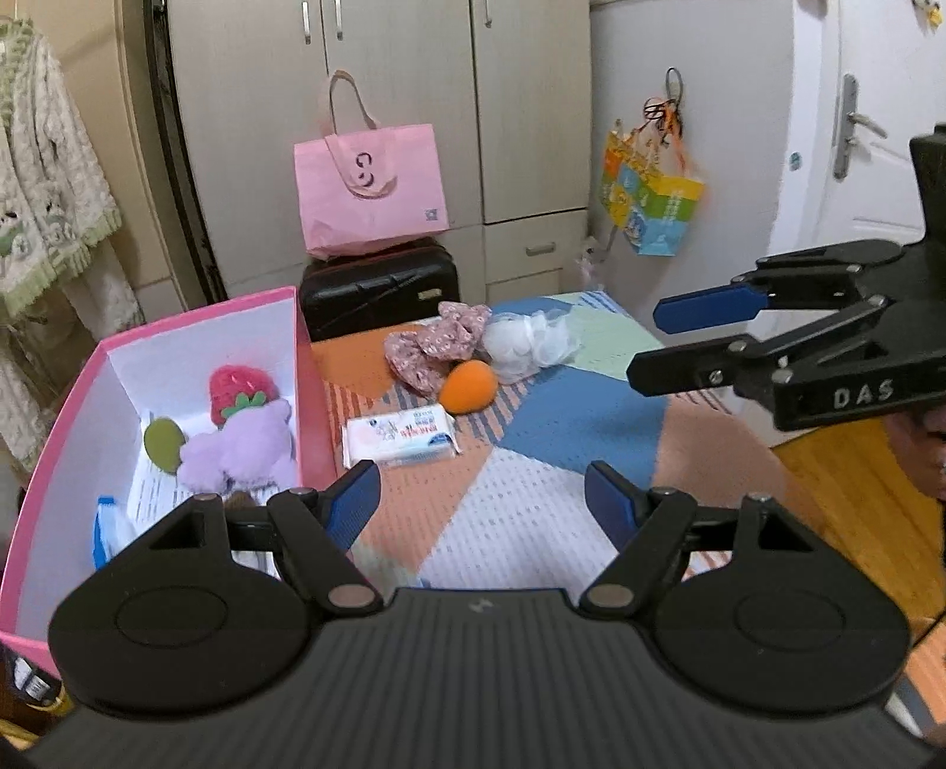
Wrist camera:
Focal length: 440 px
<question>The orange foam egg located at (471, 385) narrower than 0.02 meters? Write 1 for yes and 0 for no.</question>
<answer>0</answer>
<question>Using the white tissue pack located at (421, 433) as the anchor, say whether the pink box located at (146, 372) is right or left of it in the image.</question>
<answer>Left</answer>
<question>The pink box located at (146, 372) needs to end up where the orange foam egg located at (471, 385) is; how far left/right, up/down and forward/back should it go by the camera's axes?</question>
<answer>Right 0.298 meters / down 0.010 meters / forward 0.036 meters</answer>
